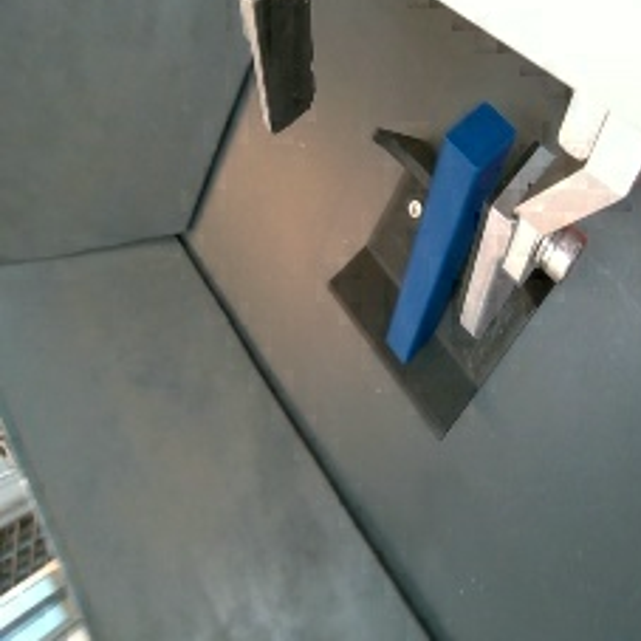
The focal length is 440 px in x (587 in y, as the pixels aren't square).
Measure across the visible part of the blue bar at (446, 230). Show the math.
True span ≈ 15.0 cm
Edges: (400, 361), (491, 105)
Span in the image = √((491 - 400)² + (361 - 105)²) = 272 px
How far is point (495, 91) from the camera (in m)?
0.298
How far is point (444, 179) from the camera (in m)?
0.209
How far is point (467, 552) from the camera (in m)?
0.341
